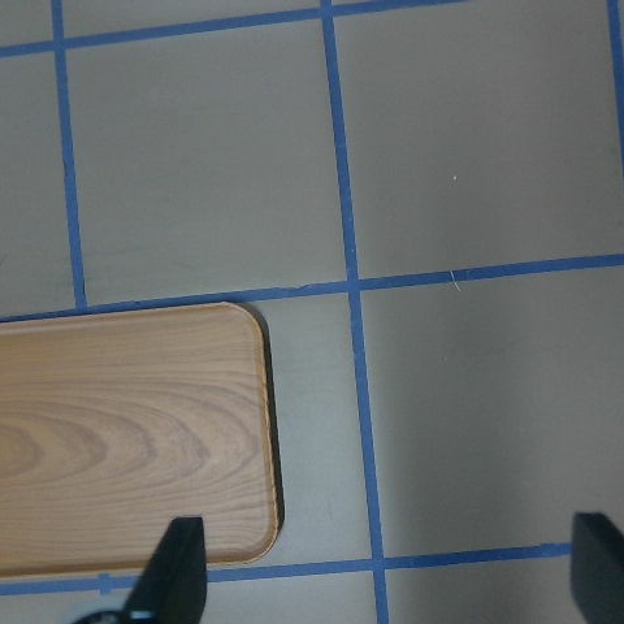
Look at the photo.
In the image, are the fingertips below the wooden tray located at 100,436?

Yes

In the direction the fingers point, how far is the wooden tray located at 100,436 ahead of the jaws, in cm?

36.3 cm

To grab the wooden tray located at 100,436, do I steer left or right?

Left

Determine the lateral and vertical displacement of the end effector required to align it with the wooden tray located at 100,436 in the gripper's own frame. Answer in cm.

22.5 cm left and 9.2 cm down

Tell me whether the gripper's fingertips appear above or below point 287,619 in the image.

Above

